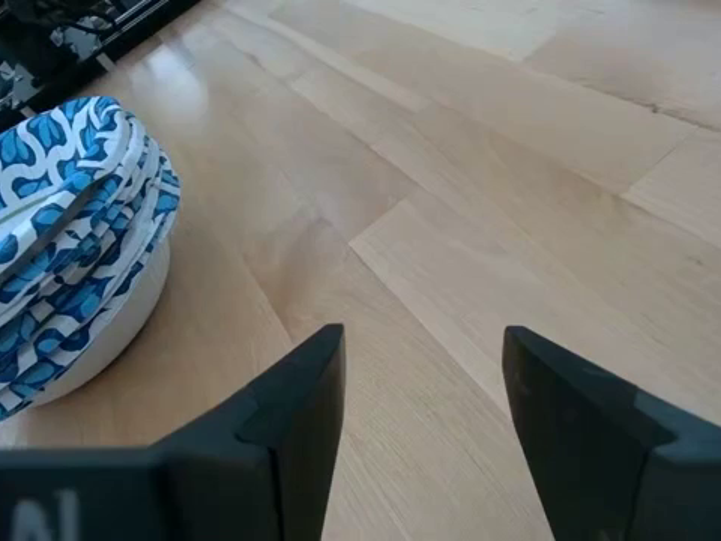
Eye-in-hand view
Seen from the camera, point (x=89, y=24) lies at a depth of sixty-one centimetres.
Seen from the camera, point (x=490, y=242) lies at a depth of twenty-one centimetres.
Seen from the camera, point (x=391, y=266) lies at a depth of twenty-three centimetres.
Seen from the camera, point (x=718, y=320) lies at a depth of fifteen centimetres.
Seen from the camera, point (x=2, y=472) lies at a depth of three centimetres.
Seen from the camera, point (x=361, y=123) lies at a depth of thirty-one centimetres.
Between point (x=361, y=123) and point (x=358, y=274), the distance is twelve centimetres.
The photo places point (x=358, y=274) at a depth of twenty-three centimetres.
